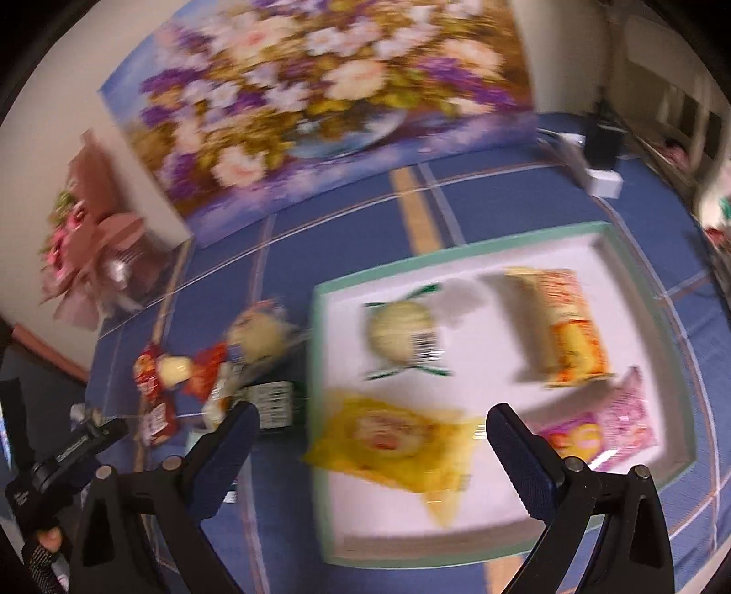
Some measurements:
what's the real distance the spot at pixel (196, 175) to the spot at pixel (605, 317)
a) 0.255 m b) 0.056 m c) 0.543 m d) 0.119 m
c
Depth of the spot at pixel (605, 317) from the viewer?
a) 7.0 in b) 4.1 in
a
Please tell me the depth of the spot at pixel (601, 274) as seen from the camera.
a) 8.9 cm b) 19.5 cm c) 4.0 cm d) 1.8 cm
b
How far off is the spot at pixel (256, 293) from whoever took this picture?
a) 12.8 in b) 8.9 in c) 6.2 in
a
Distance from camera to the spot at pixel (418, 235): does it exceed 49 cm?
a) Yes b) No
b
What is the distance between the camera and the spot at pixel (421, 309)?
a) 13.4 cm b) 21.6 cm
b
